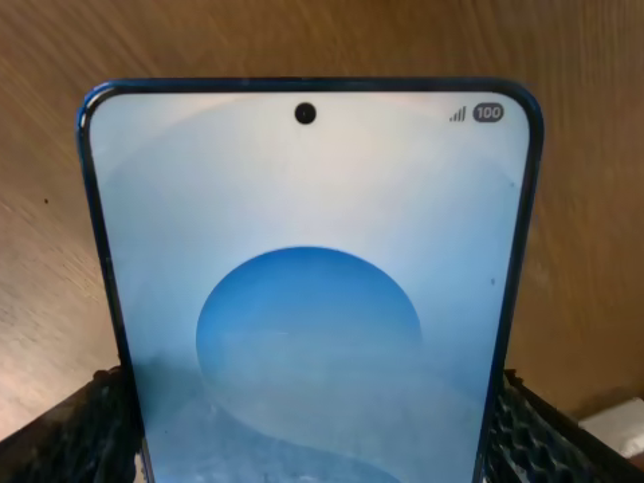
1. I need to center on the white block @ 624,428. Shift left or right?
Right
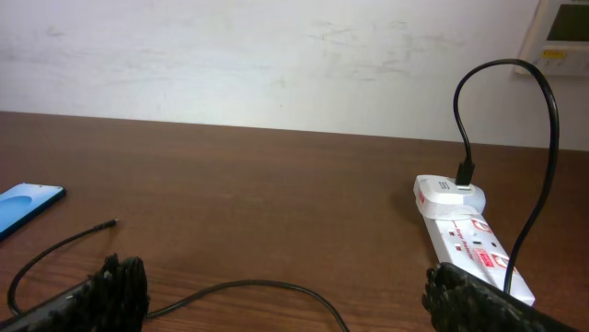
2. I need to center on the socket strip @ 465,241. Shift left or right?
Right
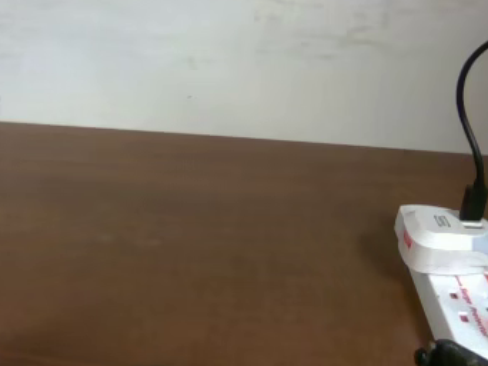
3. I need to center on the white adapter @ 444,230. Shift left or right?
Right
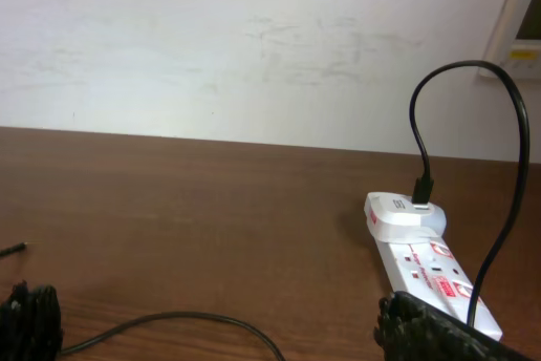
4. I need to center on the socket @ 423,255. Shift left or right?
Right
